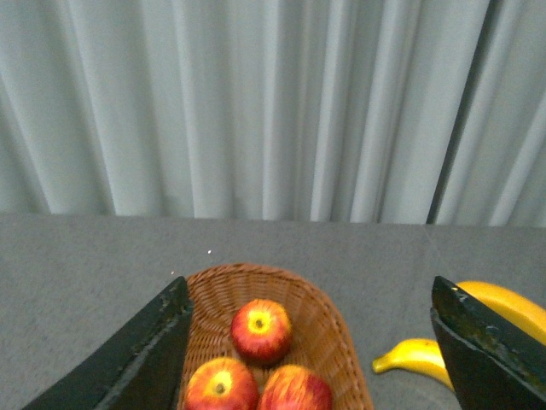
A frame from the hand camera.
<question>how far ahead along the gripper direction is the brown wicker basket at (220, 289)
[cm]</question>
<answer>Approx. 26.5 centimetres</answer>
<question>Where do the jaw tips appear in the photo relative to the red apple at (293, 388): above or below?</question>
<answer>Above</answer>
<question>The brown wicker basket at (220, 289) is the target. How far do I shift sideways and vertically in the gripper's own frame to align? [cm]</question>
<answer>Left by 7.9 centimetres / down by 25.2 centimetres</answer>
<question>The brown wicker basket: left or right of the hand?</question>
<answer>Left</answer>
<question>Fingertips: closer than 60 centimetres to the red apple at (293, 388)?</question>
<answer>Yes</answer>
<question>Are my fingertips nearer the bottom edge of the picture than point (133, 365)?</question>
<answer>No</answer>
